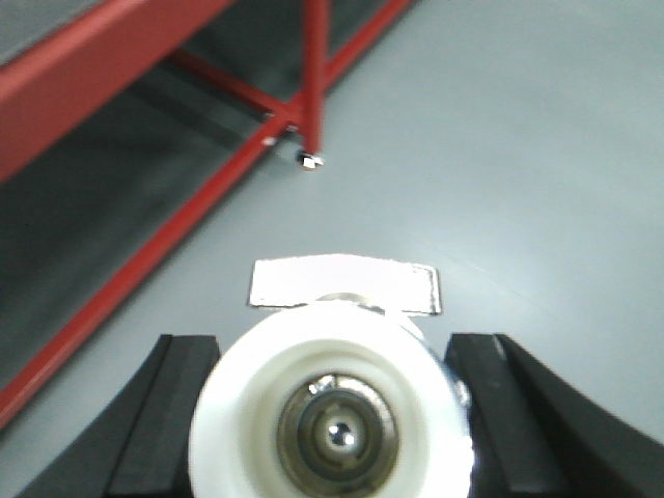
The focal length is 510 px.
the spot at pixel (x=27, y=265) vs the spot at pixel (x=251, y=372) farther ... the spot at pixel (x=27, y=265)
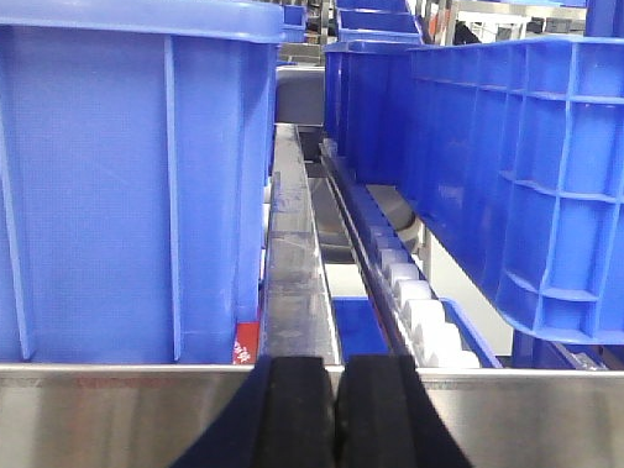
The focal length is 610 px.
the spot at pixel (x=452, y=383) vs the spot at pixel (x=27, y=33) farther ... the spot at pixel (x=452, y=383)
